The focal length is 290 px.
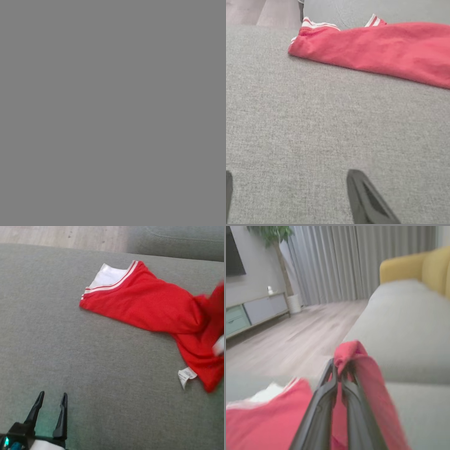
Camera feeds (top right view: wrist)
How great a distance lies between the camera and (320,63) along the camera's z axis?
0.310m

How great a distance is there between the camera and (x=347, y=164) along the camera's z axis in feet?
0.620

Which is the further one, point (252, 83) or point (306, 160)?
point (252, 83)

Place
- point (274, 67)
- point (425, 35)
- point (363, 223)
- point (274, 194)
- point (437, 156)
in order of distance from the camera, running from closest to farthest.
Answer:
point (363, 223) < point (274, 194) < point (437, 156) < point (274, 67) < point (425, 35)

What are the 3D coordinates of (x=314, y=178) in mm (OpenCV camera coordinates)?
(-14, 41, 174)

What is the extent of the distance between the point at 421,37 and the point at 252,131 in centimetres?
24.1

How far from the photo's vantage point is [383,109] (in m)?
0.252

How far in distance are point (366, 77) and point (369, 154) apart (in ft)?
0.377

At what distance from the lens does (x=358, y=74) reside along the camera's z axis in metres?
0.299

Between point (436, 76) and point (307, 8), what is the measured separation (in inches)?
40.73

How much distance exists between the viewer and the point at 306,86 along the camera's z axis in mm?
260

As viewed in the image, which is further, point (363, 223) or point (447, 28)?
point (447, 28)

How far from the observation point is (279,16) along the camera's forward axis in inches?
72.79

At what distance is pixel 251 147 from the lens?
18.3cm

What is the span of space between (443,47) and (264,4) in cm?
189.0

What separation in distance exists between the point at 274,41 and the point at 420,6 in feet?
1.725

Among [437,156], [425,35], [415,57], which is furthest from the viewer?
[425,35]

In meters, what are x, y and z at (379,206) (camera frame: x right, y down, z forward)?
(0.012, 0.028, 0.086)

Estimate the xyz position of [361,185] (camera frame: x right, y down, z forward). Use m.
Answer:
(0.008, 0.025, 0.097)

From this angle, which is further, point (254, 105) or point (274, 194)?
point (254, 105)

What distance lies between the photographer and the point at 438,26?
1.234 ft

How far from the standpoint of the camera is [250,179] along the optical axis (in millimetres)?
163

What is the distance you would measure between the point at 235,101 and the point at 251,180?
82 millimetres
